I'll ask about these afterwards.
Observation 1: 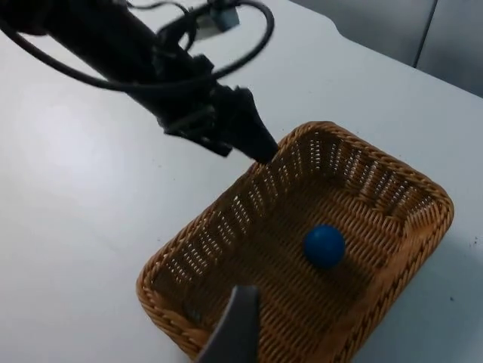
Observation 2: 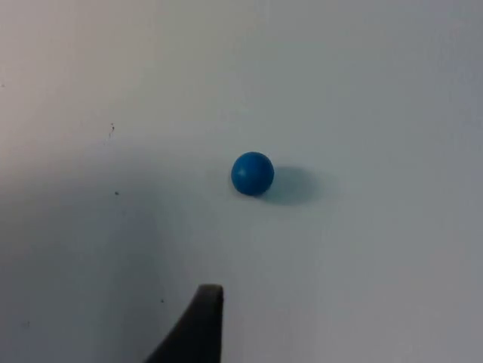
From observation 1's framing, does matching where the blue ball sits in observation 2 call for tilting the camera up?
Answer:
no
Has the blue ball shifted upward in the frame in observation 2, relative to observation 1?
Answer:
yes
